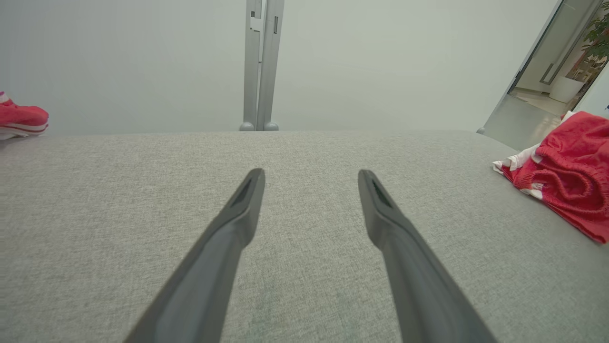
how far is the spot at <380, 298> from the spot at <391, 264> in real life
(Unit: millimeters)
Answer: Estimated: 109 mm.
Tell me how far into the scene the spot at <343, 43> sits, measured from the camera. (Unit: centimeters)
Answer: Its depth is about 59.6 cm.
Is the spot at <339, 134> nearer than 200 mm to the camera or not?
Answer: No
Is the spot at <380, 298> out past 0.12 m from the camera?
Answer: Yes
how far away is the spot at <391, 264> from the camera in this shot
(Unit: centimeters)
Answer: It's roughly 7.1 cm from the lens.
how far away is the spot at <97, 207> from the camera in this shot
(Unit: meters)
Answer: That's 0.176 m.
